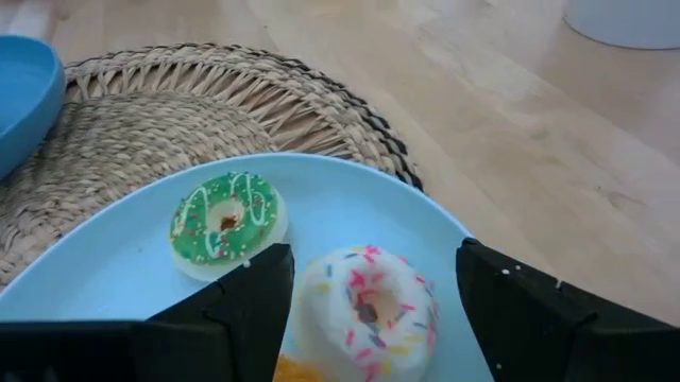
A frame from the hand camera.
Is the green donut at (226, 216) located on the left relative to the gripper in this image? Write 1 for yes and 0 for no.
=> 1
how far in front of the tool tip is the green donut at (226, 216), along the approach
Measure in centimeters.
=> 3.1 centimeters
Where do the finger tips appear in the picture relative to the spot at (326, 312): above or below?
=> above
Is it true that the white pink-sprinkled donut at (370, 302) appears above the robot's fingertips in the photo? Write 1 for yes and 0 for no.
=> 0
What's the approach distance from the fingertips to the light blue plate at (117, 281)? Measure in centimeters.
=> 2.2 centimeters
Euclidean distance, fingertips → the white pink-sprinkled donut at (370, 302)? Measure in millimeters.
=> 16 millimeters
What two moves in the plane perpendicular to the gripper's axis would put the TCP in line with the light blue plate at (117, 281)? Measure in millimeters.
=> left: 103 millimeters, then down: 27 millimeters
